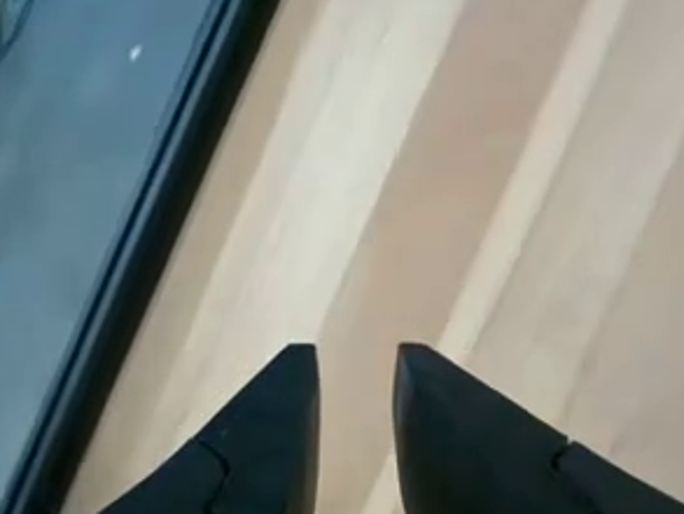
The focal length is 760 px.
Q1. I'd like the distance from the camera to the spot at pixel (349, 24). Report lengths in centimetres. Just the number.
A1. 31.8

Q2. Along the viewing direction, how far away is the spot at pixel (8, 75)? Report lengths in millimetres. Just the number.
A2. 2513

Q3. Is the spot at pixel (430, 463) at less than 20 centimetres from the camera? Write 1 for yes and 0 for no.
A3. 1

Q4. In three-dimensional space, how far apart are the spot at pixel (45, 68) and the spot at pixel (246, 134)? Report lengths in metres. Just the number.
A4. 2.309

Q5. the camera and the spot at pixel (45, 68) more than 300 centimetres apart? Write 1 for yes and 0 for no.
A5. 0

